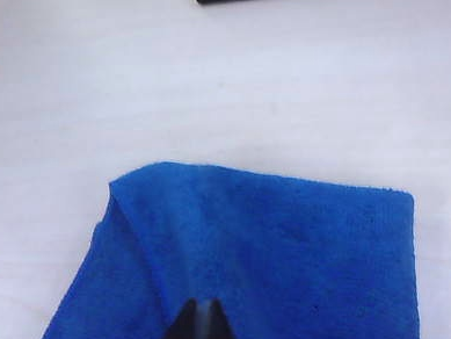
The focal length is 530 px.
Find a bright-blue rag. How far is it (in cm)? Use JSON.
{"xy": [307, 261], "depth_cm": 21.1}
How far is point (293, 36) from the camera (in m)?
0.350
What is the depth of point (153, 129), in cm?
31.4
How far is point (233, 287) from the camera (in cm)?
19.6
